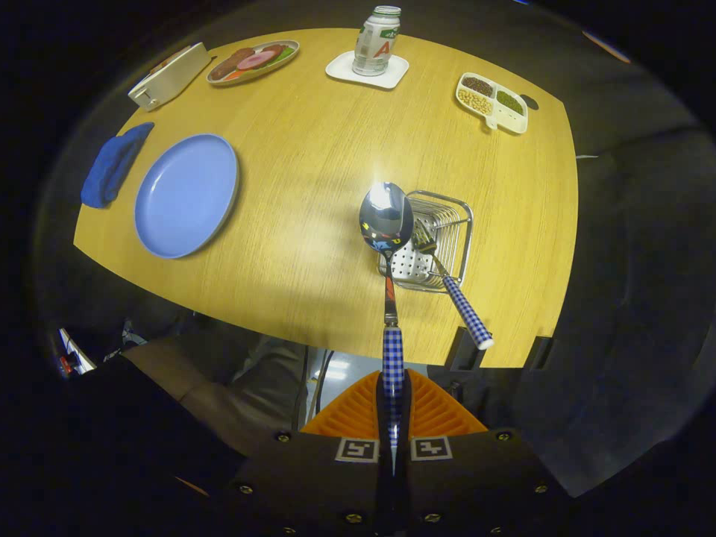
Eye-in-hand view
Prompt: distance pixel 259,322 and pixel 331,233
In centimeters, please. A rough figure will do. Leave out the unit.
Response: 17

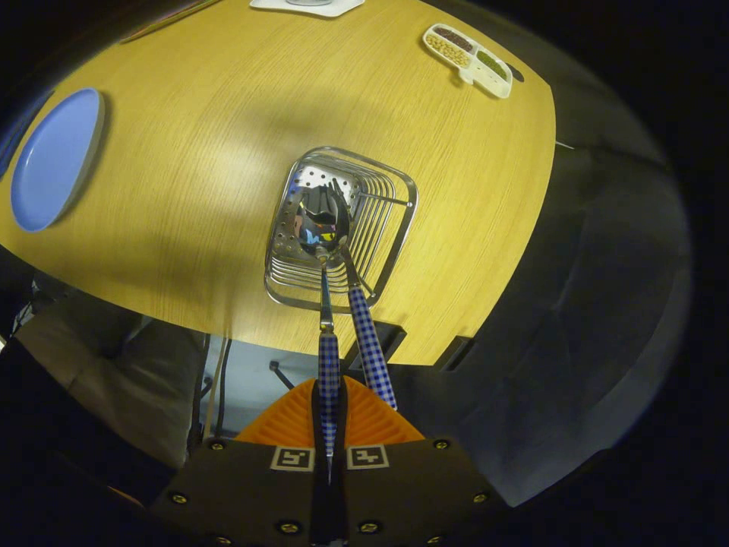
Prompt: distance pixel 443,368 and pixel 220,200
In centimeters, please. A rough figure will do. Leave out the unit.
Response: 40

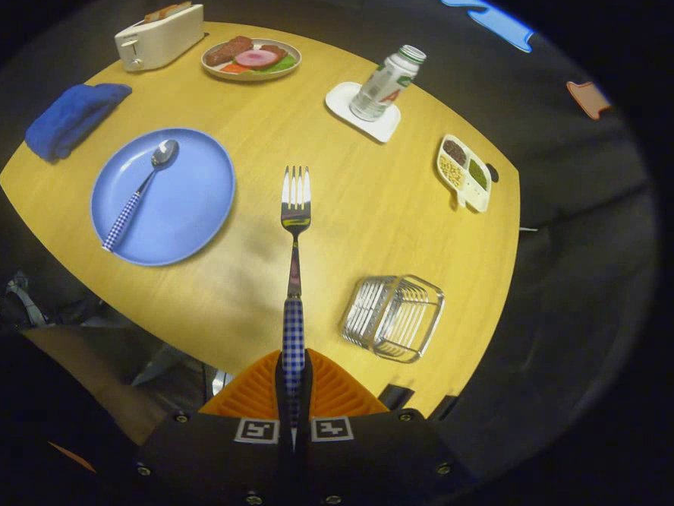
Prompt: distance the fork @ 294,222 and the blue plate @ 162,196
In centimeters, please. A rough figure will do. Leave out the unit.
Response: 22

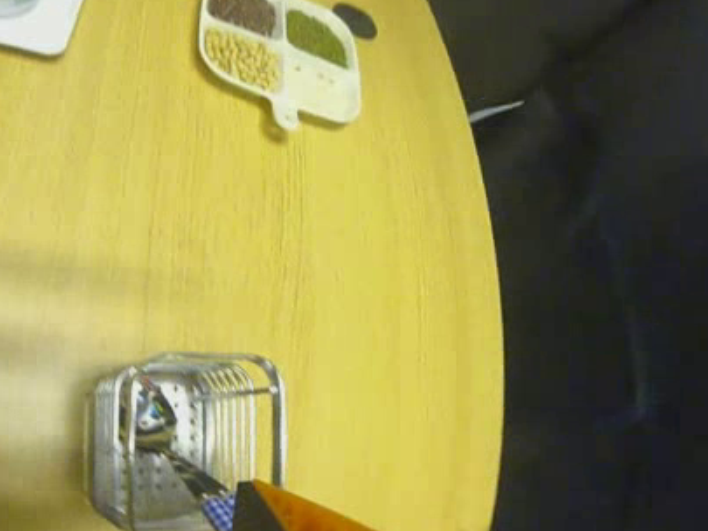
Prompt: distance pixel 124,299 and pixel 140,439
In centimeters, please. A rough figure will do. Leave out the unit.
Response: 10

